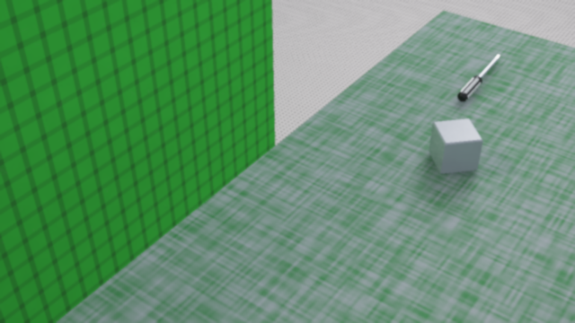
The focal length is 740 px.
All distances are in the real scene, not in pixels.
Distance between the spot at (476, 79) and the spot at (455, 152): 182 millimetres
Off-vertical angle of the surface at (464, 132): 90°
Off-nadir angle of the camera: 52°
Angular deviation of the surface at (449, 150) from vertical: 0°
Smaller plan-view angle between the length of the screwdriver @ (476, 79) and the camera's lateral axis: 56°
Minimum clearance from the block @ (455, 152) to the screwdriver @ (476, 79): 93 millimetres
